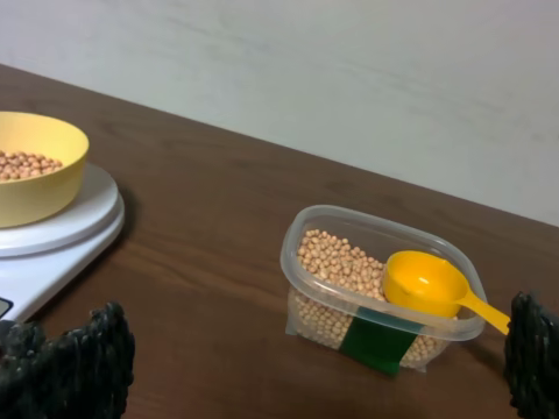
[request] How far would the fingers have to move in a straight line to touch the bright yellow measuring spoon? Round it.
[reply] 22 cm.
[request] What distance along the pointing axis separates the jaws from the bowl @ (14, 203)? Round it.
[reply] 15 cm.
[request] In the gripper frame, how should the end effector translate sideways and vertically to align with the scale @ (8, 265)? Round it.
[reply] The gripper should go 22 cm left and 8 cm down.
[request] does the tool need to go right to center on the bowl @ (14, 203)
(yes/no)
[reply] No.
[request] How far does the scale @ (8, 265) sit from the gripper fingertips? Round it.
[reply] I'd put it at 28 cm.
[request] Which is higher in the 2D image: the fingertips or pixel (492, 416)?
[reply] The fingertips are higher in the 2D image.
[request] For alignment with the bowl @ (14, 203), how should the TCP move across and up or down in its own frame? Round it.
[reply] The sideways and vertical offset from the gripper's axis to the bowl @ (14, 203) is 20 cm left and 3 cm down.
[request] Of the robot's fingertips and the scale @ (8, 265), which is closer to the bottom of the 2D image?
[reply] The robot's fingertips are nearer the bottom of the 2D image than the scale @ (8, 265).
